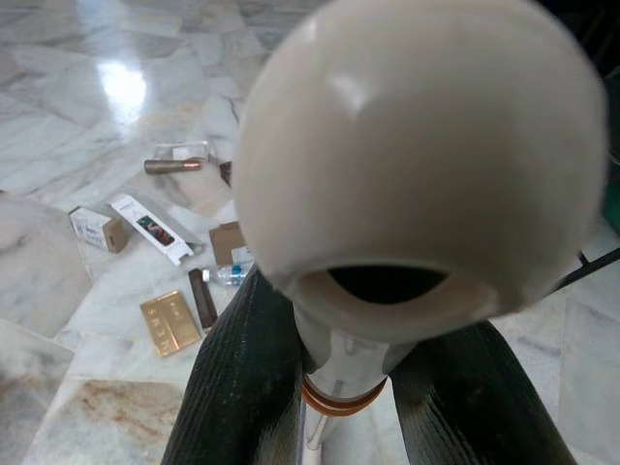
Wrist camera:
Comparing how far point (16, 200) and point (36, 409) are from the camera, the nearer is point (36, 409).
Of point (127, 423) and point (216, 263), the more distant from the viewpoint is point (216, 263).
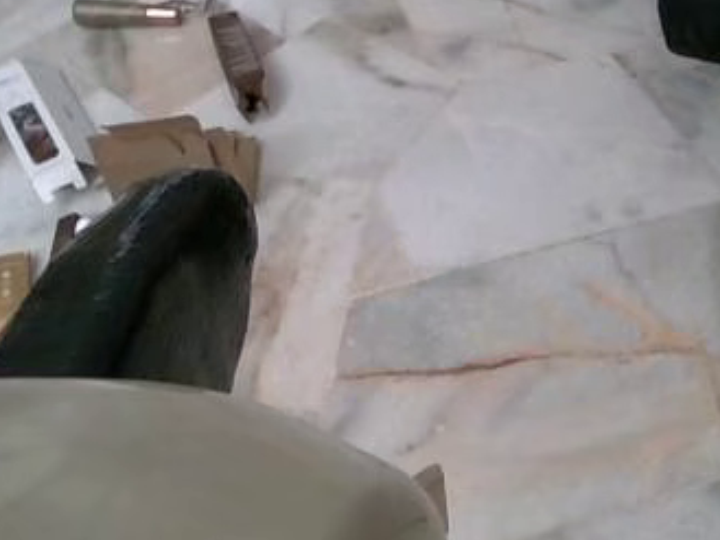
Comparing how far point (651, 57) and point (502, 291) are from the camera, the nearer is point (502, 291).
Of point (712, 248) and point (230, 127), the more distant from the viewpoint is point (230, 127).
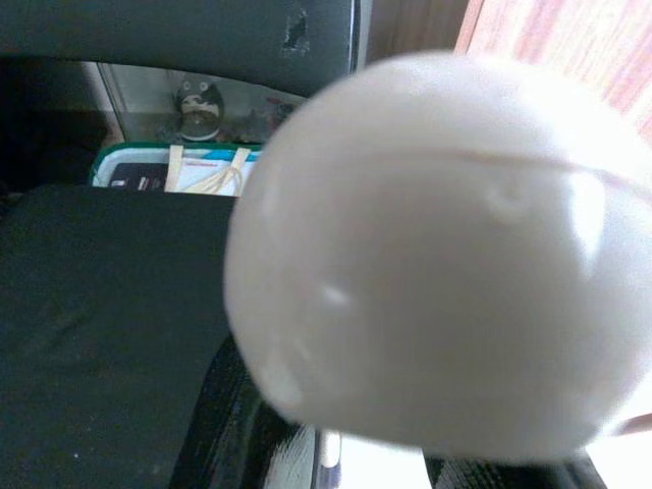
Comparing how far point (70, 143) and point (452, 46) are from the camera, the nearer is point (452, 46).
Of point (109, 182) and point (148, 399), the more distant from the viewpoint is point (109, 182).
